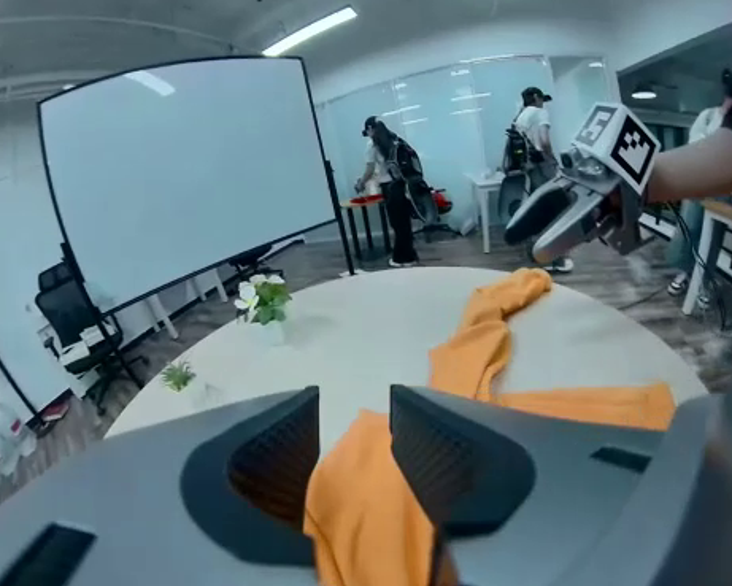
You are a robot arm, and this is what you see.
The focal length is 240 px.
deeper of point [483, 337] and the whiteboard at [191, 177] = the whiteboard at [191, 177]
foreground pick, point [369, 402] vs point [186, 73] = point [369, 402]
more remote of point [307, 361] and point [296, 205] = point [296, 205]
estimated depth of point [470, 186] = 118.0 in
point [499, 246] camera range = 98.6 in
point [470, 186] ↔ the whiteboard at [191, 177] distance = 129.8 in
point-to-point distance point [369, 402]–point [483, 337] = 8.1 in
